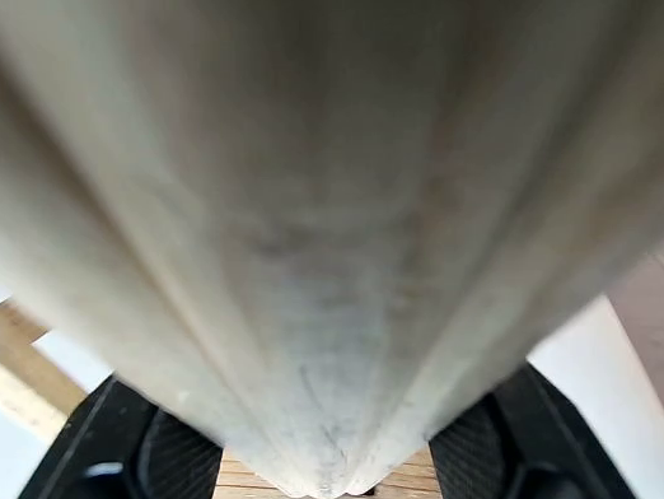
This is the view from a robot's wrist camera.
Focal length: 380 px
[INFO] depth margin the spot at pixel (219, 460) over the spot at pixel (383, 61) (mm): 45
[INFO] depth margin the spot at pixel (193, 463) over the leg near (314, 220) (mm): 27
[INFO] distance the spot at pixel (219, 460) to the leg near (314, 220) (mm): 63
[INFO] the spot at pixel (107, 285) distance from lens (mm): 45
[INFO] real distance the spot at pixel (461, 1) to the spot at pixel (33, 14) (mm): 32
